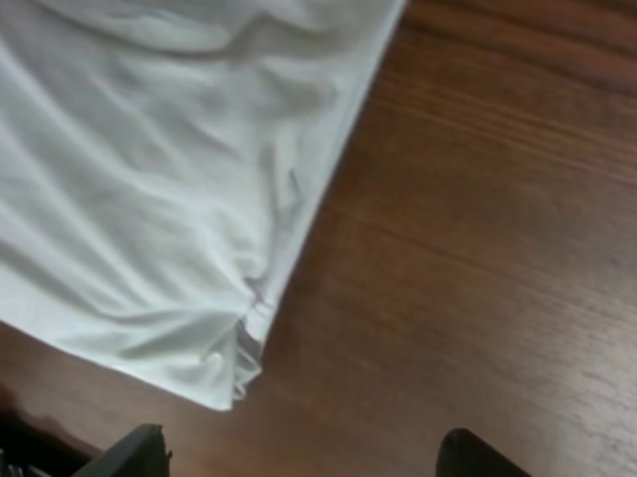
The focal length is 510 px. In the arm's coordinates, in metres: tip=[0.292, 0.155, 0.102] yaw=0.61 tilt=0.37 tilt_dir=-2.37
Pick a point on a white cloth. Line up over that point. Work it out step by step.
White cloth: pixel (140, 109)
Spot straight below the gripper: (413, 227)
Gap right in the picture ≈ -0.111 m
Gap up in the picture ≈ 0.036 m
Picture right, in the arm's axes = (cos(yaw), sin(yaw)) = (cos(0.61), sin(0.61)) = (0.820, 0.573)
Picture up, in the arm's axes = (-sin(yaw), cos(yaw)) = (-0.573, 0.820)
Move = gap right × picture right + gap up × picture up = -0.111 × (0.820, 0.573) + 0.036 × (-0.573, 0.820) = (-0.112, -0.034) m
Goal = tip + move = (0.292, 0.155) + (-0.112, -0.034) = (0.180, 0.121) m
Distance to move = √((-0.112)² + (-0.034)²) = 0.117 m
Lined up before moving (within 0.02 m)? 0.117 ≥ 0.02, so no
